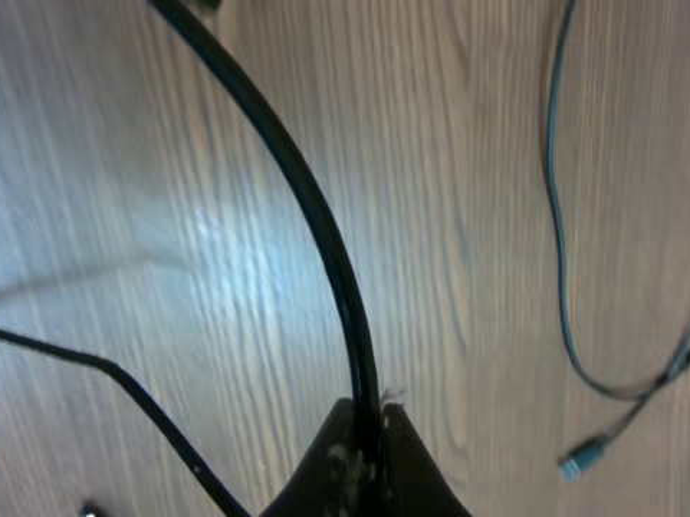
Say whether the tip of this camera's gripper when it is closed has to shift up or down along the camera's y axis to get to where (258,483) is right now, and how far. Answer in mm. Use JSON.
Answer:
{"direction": "down", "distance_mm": 109}

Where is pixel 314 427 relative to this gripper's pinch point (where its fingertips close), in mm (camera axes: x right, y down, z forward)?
(-25, 74, 204)

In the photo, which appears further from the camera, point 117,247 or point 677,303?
point 677,303

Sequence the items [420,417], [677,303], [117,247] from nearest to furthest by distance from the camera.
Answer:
[117,247] → [420,417] → [677,303]

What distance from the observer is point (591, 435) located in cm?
37.9

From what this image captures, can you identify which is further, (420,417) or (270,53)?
(420,417)

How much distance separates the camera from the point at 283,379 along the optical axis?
0.925 ft

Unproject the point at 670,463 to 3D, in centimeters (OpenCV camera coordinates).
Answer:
(31.5, 19.8, 42.7)

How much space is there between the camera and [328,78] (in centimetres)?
23.7

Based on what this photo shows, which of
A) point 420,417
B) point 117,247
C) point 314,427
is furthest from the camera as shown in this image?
point 420,417

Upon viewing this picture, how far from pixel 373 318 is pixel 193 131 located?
14.4 centimetres

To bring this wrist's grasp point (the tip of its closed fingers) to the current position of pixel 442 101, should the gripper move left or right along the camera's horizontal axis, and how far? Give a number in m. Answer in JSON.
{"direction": "right", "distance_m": 0.049}

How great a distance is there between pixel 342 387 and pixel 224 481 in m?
0.093

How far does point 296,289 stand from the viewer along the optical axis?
26.6cm

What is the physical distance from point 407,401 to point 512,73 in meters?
0.216

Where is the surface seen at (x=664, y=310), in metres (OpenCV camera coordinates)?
(0.259, 0.042, 0.359)

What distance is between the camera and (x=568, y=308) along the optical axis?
32.8 cm

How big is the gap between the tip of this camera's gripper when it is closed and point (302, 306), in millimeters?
178

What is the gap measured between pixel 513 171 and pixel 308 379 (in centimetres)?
18.0

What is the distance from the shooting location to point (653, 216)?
325mm

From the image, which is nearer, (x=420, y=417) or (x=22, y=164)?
(x=22, y=164)

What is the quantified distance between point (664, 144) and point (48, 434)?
0.419 metres

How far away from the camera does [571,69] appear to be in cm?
27.2

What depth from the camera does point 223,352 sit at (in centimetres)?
26.6

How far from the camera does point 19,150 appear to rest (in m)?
0.212

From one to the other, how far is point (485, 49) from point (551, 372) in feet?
0.772

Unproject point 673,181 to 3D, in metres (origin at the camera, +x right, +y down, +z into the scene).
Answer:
(0.237, -0.056, 0.320)
